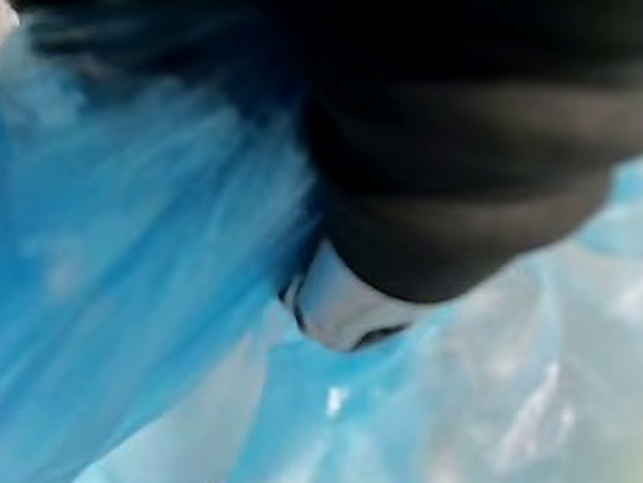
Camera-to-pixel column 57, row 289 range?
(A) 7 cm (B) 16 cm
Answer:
A
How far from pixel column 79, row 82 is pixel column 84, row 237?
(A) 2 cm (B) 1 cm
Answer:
A
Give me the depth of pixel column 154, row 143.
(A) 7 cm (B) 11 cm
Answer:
A
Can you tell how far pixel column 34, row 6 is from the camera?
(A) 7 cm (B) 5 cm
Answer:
A
